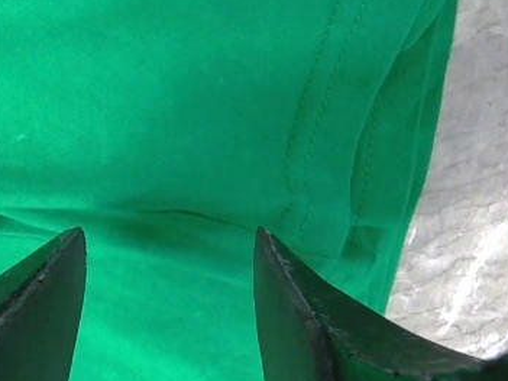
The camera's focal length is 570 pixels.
the stitched hem @ column 350, row 48 L/R of the jaws: Right
jaw tips to the stitched hem @ column 350, row 48 forward along the gripper's axis: 4.4 centimeters
